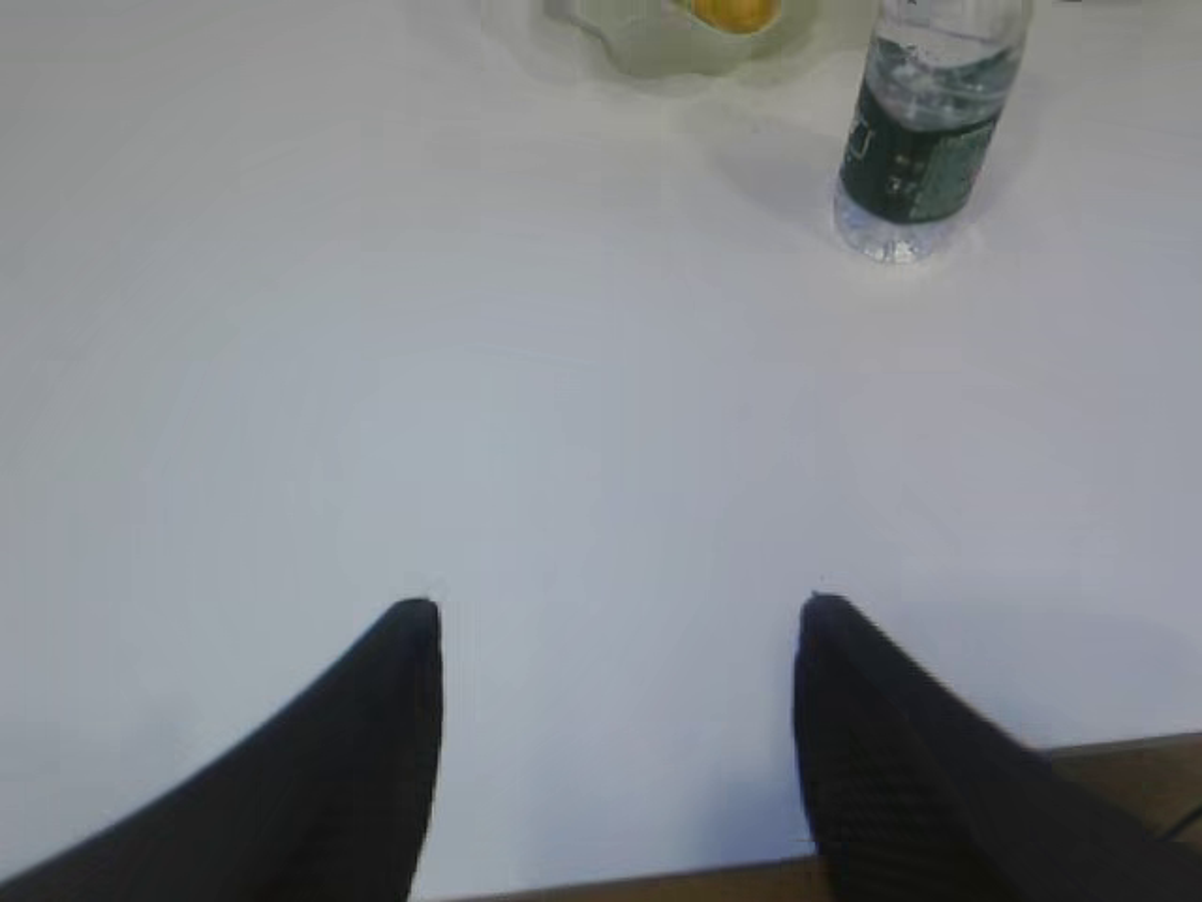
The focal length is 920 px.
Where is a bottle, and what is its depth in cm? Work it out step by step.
Location: (941, 70)
Edge pixels: (857, 107), (991, 139)
Size in pixels = √((991 − 857)² + (139 − 107)²) = 138 px
True size ≈ 5.4 cm
Distance = focal length × true size / size in pixels = 920 × 5.4 / 138 = 36.0 cm
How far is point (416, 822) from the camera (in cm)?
10.7
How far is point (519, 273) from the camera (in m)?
0.434
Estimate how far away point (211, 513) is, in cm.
37.0
